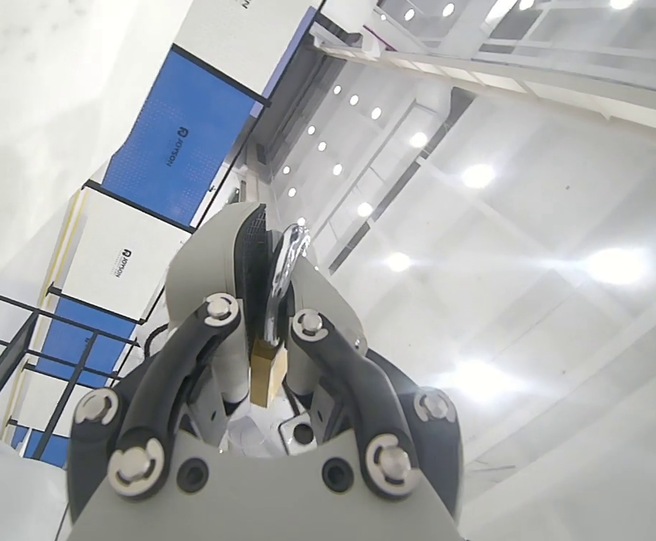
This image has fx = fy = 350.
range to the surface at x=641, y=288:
427.3 cm
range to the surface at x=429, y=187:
754.6 cm
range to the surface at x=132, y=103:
47.2 cm
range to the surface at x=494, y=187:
620.5 cm
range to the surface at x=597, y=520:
415.4 cm
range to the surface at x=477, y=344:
586.8 cm
